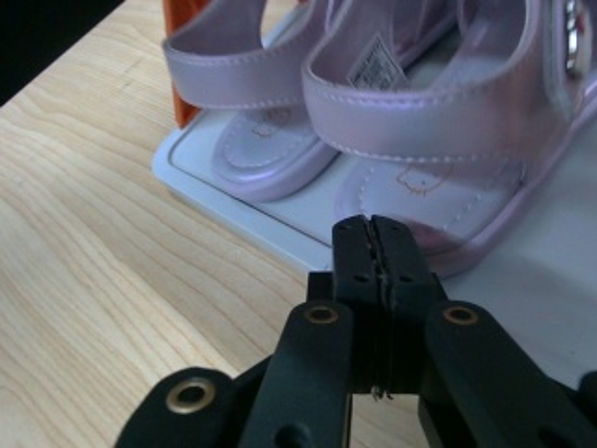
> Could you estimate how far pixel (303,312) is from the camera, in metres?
Approx. 0.07 m
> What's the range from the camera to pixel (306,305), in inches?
Approx. 3 in
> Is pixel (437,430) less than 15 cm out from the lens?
Yes
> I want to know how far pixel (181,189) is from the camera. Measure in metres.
Approx. 0.19 m
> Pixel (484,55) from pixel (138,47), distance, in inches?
Approx. 12 in
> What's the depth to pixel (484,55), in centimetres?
Approx. 15 cm
